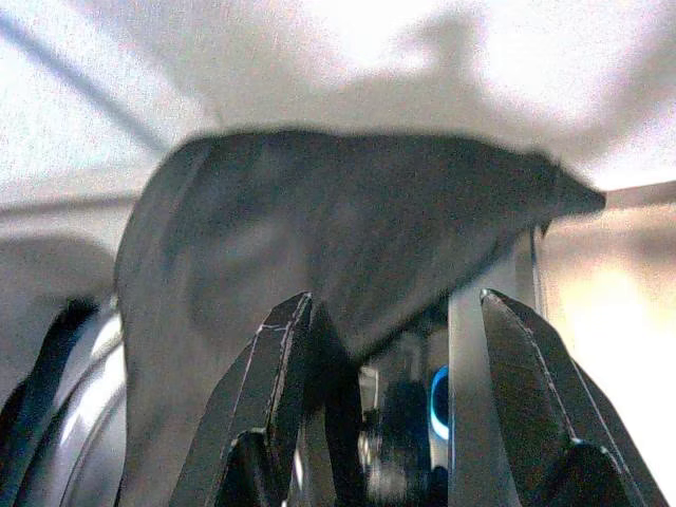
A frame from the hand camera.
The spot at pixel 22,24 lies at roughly 45.6 cm from the camera.
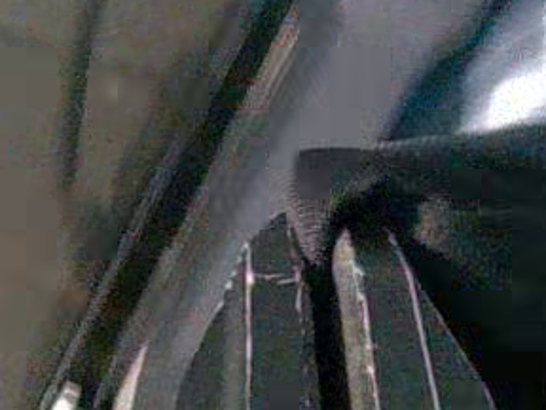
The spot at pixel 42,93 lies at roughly 37.1 cm from the camera.
